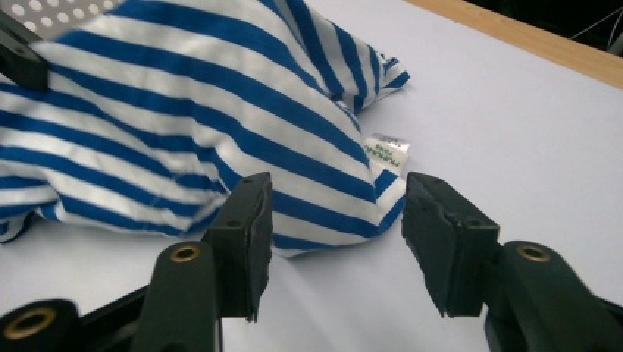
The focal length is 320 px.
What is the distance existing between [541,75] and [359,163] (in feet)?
0.740

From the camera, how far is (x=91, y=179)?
17.3 cm

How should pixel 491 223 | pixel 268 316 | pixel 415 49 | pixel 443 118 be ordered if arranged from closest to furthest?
pixel 491 223 < pixel 268 316 < pixel 443 118 < pixel 415 49

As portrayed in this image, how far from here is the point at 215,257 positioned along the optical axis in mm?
65

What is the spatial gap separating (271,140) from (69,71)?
109 mm

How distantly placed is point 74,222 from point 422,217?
7.31 inches

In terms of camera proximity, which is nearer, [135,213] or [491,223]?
[491,223]

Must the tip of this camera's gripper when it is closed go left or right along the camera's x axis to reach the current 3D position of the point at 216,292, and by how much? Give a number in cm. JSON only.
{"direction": "left", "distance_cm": 2.5}

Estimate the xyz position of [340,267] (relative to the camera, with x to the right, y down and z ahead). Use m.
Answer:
(0.016, 0.050, 0.173)

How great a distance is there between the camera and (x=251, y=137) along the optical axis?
0.158m

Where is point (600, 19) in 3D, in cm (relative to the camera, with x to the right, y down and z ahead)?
(128.1, -69.2, 141.1)

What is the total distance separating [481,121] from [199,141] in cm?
20.6

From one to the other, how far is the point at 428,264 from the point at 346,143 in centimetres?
9.6

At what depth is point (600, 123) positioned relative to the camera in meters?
0.240

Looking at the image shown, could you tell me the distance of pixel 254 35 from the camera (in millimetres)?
155

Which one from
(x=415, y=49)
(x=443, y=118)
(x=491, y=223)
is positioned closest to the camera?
(x=491, y=223)

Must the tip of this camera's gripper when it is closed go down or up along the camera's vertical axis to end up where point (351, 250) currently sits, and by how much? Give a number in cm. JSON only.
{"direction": "down", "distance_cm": 3.5}

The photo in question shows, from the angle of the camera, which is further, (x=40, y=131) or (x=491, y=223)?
(x=40, y=131)

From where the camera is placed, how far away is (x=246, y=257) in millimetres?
67

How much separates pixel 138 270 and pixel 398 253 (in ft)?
0.477

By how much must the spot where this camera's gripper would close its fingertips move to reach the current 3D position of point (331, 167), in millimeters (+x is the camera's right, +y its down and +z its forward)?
(2, -11, 55)

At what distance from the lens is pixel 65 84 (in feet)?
0.543

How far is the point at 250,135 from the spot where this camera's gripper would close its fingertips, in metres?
0.066

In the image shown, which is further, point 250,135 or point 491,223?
point 250,135

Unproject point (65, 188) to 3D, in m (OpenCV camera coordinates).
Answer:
(-0.132, 0.007, 0.170)

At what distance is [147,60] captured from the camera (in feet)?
0.518

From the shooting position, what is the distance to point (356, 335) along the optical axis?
15.0 centimetres
